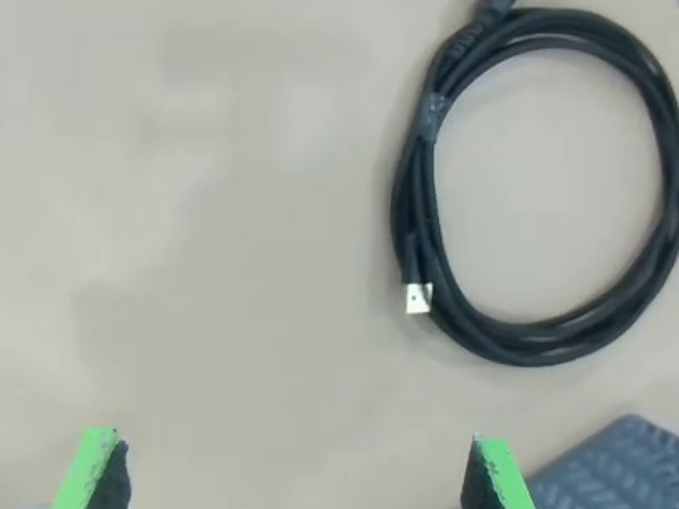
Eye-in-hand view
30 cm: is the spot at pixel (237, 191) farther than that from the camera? no
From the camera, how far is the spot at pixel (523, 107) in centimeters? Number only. 26.1
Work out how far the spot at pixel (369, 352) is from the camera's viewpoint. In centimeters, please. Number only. 26.4
